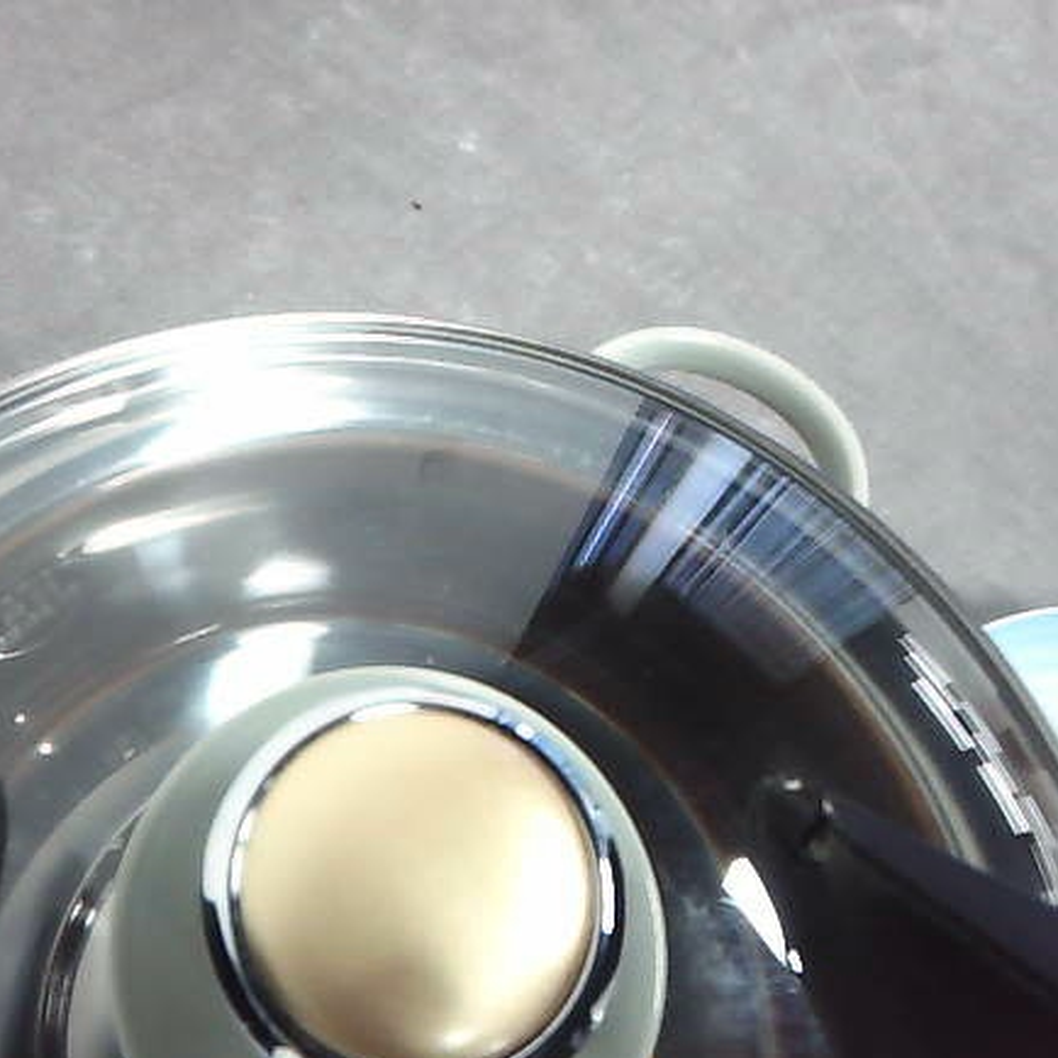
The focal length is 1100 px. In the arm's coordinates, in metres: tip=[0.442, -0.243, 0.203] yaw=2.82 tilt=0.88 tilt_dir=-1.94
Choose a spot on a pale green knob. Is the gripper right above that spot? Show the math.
Pale green knob: pixel (401, 910)
Where the gripper would land: (382, 809)
Error right in the picture ~ 0.001 m
Error up in the picture ~ -0.013 m
Picture right, in the arm's axes = (cos(yaw), sin(yaw)) = (cos(2.82), sin(2.82)) = (-0.949, 0.316)
Picture up, in the arm's axes = (-sin(yaw), cos(yaw)) = (-0.316, -0.949)
Move = error right * picture right + error up * picture up = 0.001 * (-0.949, 0.316) + (-0.013) * (-0.316, -0.949) = (0.003, 0.013) m
Goal = tip + move = (0.442, -0.243) + (0.003, 0.013) = (0.445, -0.230) m
Distance to move = sqrt(0.003**2 + 0.013**2) = 0.013 m
Lined up (within 0.02 m)? 0.013 < 0.02, so yes
